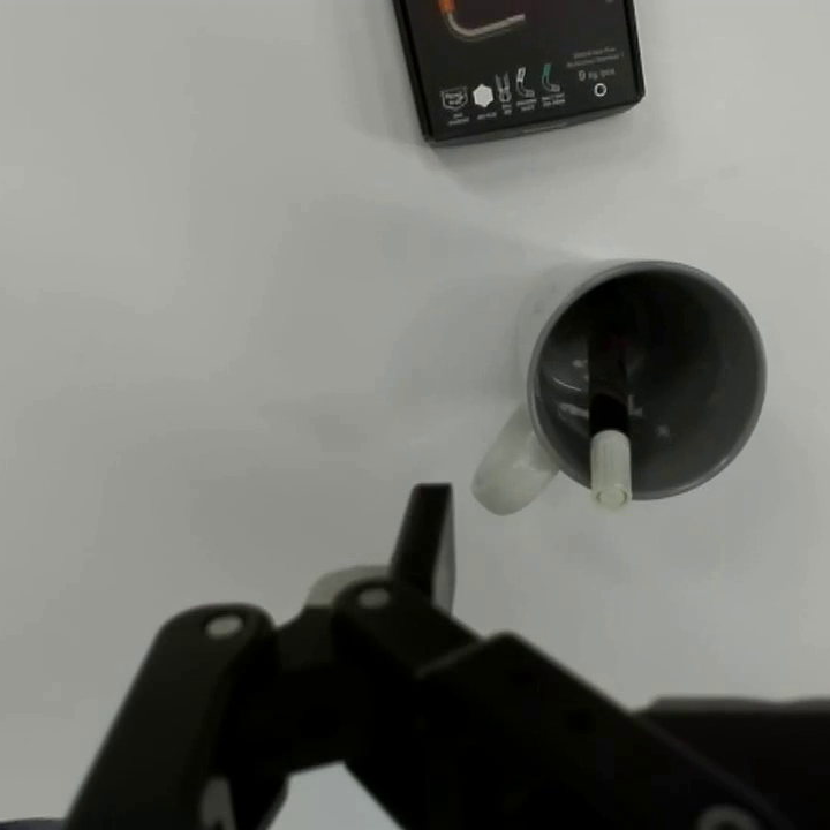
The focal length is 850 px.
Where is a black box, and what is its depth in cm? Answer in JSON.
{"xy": [525, 65], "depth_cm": 35.0}
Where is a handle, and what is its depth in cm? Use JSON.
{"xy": [519, 468], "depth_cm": 31.6}
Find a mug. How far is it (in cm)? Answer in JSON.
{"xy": [684, 321], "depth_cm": 32.3}
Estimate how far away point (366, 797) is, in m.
0.463
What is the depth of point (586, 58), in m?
0.352
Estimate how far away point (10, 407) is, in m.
0.394
